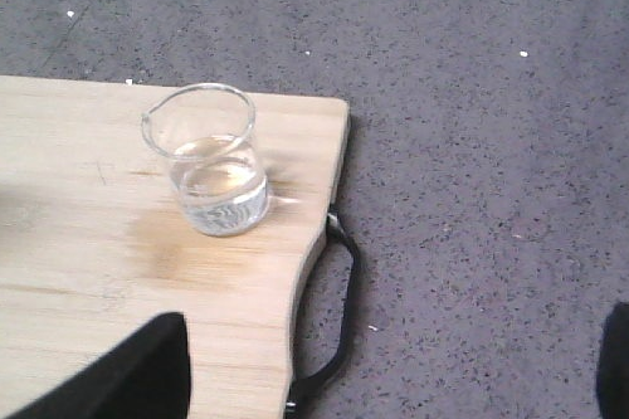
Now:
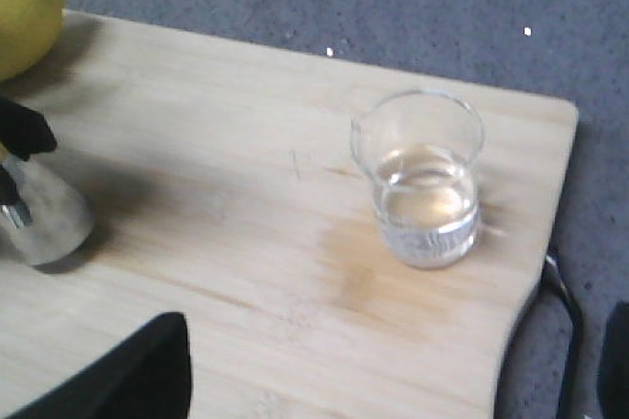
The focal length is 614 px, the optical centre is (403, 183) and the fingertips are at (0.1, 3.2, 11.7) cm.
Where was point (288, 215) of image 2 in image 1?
[96, 214]
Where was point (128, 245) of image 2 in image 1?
out of view
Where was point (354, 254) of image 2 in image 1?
[161, 236]
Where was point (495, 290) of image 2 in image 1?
[286, 242]
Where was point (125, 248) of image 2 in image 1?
out of view
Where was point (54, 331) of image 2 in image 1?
out of view
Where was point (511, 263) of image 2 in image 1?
[299, 221]
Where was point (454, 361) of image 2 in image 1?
[255, 299]
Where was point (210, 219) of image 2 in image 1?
[18, 228]
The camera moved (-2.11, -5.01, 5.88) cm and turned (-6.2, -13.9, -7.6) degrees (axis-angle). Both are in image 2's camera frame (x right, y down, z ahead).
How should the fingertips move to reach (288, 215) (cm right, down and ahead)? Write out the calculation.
Match in image 1: (96, 214)
Lens distortion: small
With the camera's turn undone = (96, 214) rotated by (6.2, 13.9, 7.6) degrees = (267, 119)
Disparity in y = 119 − 215 = -96 px
Pixels from centre = 119 − 183 = -64 px
Depth = (focal length × move down − pixels from centre × move ahead) ÷ disparity = (614 × (-5.01) − (-64) × 5.88) ÷ (-96) = (-3076.14 − (-376.32)) ÷ (-96) = -2699.82 ÷ (-96) = 28.1 cm
Right of the camera = (x − centre x) × depth ÷ focal length = (288 − 403) × 28.1 ÷ 614 = -5.3 cm
Down from the camera = (y − centre y) × depth ÷ focal length = (215 − 183) × 28.1 ÷ 614 = 1.5 cm
Offset = (right, down, depth) − fingertips = (-5.3, 1.5, 28.1) − (0.1, 3.2, 11.7) = (-5.4, -1.7, 16.4) cm
Is that point where the fingertips would close? no
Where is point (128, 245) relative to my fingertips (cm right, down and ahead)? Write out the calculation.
Match in image 1: out of view, so can't triangulate
Estimated depth ≈ 28.0 cm
Right of the camera = (x − centre x) × depth ÷ focal length = (128 − 403) × 28.0 ÷ 614 = -12.5 cm
Down from the camera = (y − centre y) × depth ÷ focal length = (245 − 183) × 28.0 ÷ 614 = 2.8 cm
Offset = (right, down, depth) − fingertips = (-12.5, 2.8, 28.0) − (0.1, 3.2, 11.7) = (-12.6, -0.4, 16.3) cm
Is that point where the fingertips would close? no
